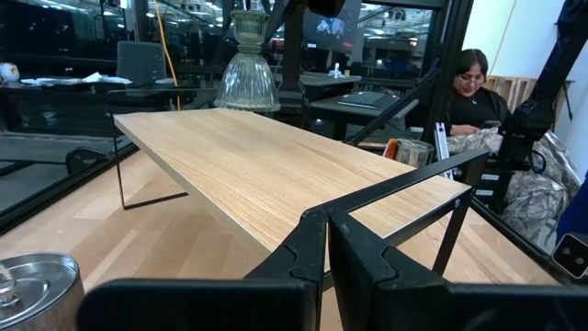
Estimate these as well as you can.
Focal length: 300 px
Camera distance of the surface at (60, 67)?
3246mm.

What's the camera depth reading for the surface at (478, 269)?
383mm.

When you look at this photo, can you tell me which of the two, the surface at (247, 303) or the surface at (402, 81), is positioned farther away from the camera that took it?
The surface at (402, 81).

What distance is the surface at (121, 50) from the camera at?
2905mm.

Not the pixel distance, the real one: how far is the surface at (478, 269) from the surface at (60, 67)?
4225mm.

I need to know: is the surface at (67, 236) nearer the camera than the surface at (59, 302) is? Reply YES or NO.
NO.

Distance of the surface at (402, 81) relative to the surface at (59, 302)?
3784mm.

